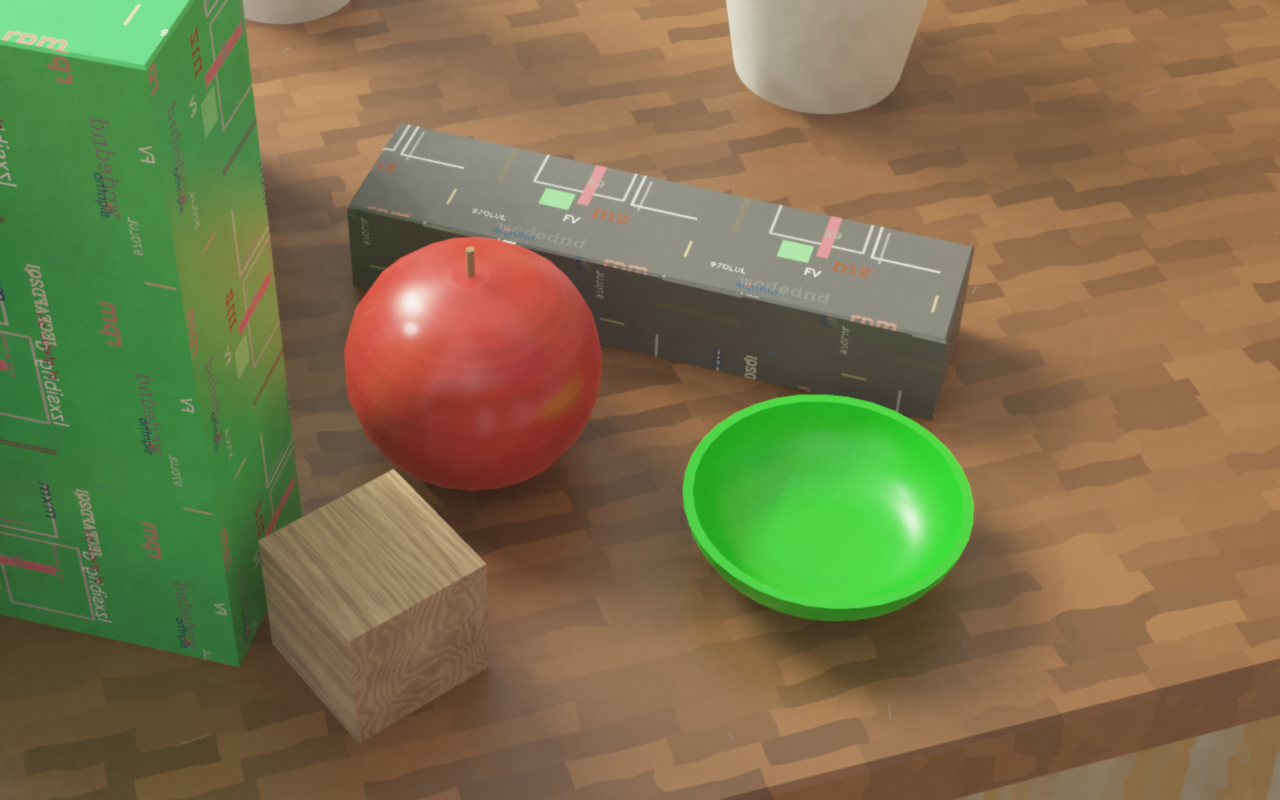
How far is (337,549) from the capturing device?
1.995 feet

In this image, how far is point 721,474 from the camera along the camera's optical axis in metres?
0.679

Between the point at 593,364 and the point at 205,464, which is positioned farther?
the point at 593,364

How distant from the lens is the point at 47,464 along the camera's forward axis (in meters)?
0.590

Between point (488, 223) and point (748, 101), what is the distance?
159 millimetres

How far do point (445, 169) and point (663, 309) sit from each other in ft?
0.307

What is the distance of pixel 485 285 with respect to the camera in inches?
25.50

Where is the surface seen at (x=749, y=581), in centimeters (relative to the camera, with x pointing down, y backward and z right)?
(5.3, -63.3, 3.2)

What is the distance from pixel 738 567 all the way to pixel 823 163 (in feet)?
0.697

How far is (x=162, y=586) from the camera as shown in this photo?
616 mm

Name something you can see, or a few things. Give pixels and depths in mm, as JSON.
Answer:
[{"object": "bowl", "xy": [827, 506], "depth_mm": 683}, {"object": "box", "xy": [686, 266], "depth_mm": 713}]

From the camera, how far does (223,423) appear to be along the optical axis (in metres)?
0.579

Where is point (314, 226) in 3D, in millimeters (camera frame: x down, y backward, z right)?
(-63, -778, -118)

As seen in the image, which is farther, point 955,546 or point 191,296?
point 955,546

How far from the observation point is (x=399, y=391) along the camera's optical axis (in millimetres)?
643

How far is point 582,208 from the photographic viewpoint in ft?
2.402

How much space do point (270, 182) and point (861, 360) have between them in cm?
23.6

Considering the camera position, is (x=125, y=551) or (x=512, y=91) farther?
(x=512, y=91)
